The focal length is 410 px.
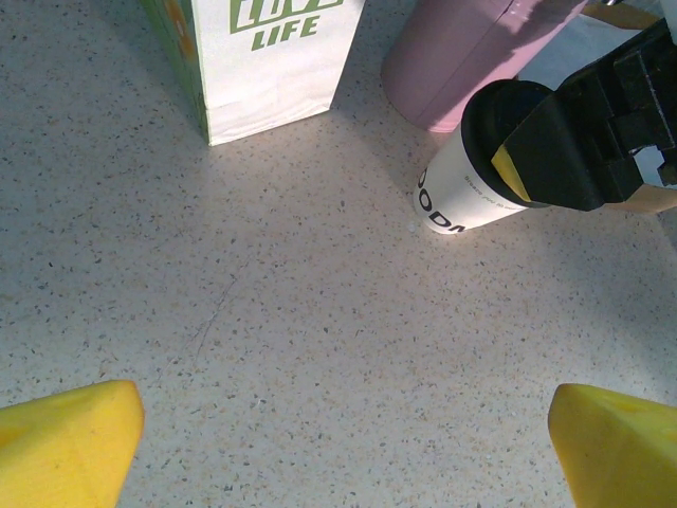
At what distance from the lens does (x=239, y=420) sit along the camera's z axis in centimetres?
27.9

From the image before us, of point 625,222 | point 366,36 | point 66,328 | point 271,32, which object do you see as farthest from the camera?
point 625,222

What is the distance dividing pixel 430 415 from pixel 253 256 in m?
0.18

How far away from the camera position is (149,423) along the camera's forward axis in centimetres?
26.4

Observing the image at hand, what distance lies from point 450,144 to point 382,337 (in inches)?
5.99

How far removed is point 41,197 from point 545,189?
32.0cm

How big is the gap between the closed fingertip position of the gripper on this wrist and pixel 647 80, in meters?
0.17

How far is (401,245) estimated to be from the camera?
349mm

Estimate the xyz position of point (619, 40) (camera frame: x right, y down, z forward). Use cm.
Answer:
(31.2, -23.6, 45.2)

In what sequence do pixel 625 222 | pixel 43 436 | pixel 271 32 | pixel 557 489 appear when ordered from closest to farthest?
pixel 43 436
pixel 271 32
pixel 557 489
pixel 625 222

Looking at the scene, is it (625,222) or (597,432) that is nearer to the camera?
(597,432)

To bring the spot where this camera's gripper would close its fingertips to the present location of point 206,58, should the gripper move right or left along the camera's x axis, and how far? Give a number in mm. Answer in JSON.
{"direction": "left", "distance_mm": 76}

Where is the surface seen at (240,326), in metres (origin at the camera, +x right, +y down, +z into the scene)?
(-0.070, 0.052, 0.296)

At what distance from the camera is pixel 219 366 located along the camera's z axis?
11.21 inches

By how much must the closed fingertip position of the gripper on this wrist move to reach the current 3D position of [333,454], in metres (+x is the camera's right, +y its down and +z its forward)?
(-0.005, 0.108, 0.196)

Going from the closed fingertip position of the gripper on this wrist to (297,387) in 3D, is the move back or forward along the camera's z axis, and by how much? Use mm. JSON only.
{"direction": "forward", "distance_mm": 202}

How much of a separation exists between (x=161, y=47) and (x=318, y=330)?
267mm

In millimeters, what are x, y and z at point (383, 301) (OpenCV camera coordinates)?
(36, 38, 331)

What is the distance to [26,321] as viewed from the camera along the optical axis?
26.0 centimetres

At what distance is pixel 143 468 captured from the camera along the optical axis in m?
0.26

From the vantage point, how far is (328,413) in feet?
0.97

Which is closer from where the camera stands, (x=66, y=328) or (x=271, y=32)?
(x=271, y=32)

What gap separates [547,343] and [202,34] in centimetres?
35.5

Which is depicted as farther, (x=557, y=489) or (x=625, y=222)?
(x=625, y=222)

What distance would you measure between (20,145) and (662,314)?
1.907 ft

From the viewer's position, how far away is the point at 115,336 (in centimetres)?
27.2

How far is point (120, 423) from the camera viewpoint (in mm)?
86
